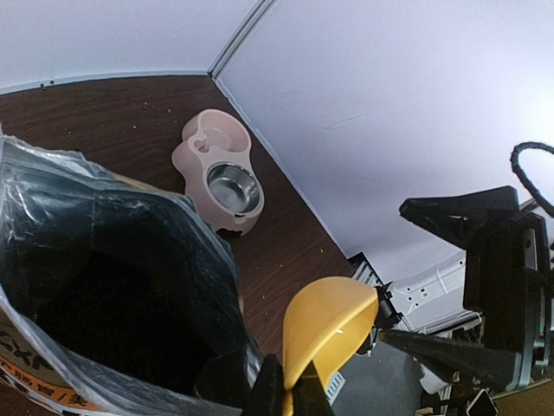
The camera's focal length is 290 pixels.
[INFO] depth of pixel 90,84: 0.48 meters.
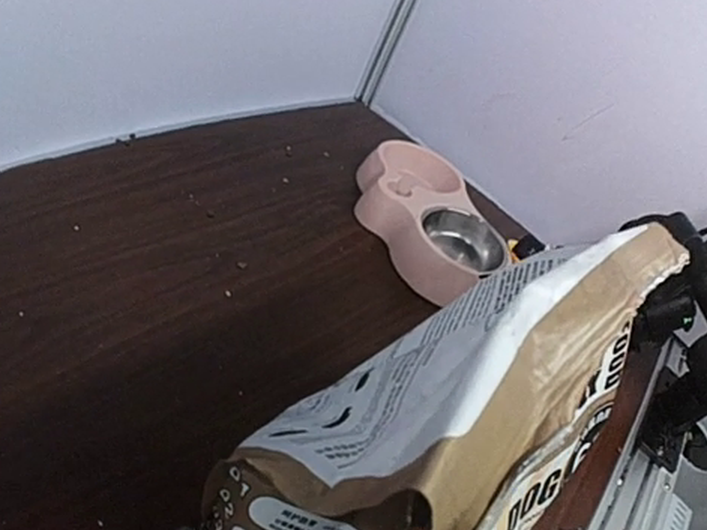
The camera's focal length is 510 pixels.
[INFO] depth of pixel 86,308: 0.41 meters.
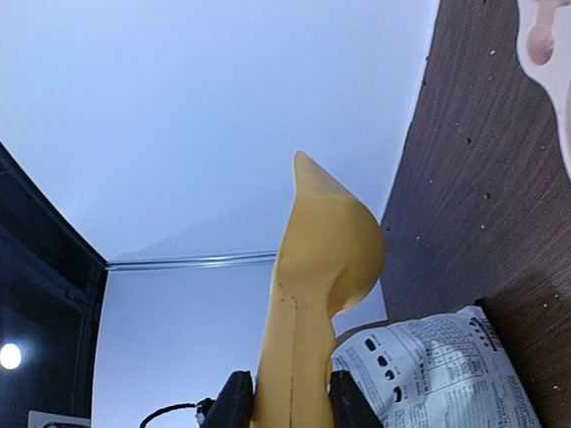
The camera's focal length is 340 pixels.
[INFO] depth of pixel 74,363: 2.37 meters.
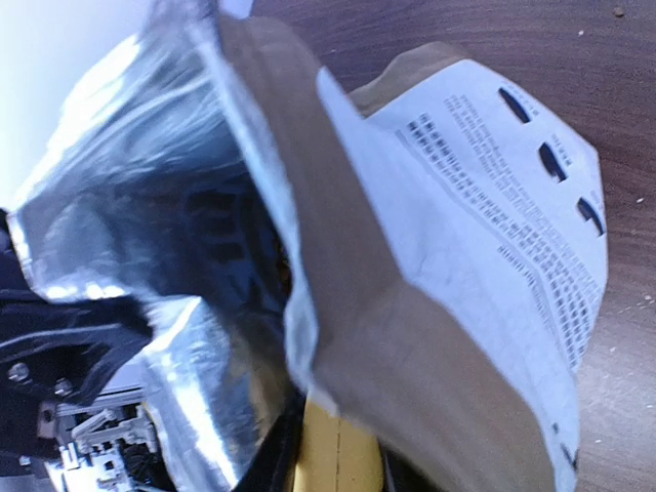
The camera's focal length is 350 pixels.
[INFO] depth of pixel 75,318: 0.07 meters.
